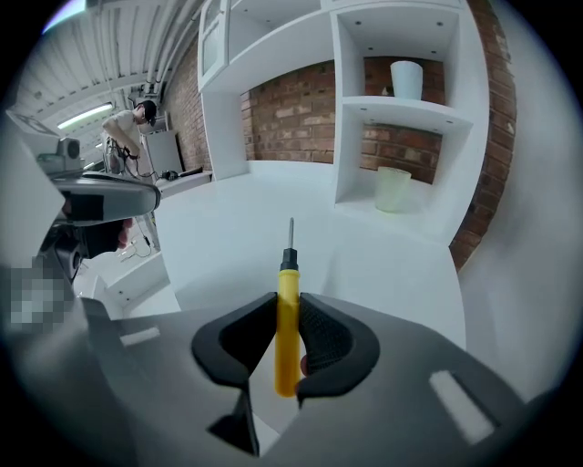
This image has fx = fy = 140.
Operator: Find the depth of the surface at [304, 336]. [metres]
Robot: 0.095
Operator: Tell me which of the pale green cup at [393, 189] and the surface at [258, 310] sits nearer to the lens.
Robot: surface at [258, 310]
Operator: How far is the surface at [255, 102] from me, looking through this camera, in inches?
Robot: 26.3
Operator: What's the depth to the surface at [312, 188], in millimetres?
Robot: 507
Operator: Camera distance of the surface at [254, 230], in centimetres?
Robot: 28.5
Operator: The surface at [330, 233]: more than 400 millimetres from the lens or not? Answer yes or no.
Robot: no
